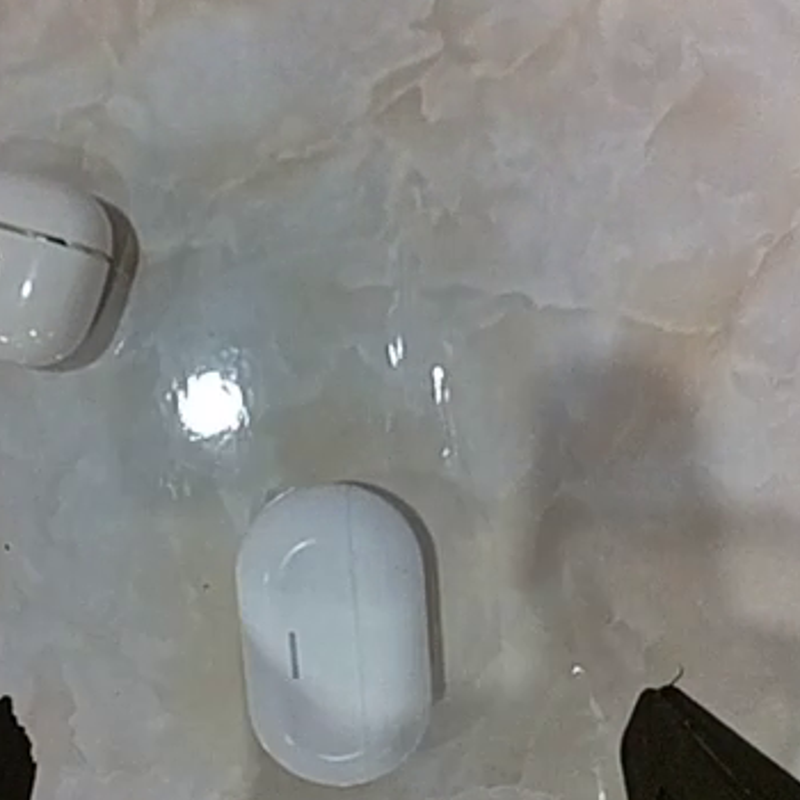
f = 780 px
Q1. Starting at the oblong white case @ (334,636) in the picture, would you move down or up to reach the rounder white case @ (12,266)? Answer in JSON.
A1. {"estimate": "up"}

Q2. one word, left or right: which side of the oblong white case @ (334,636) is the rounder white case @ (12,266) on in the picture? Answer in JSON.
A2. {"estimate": "left"}

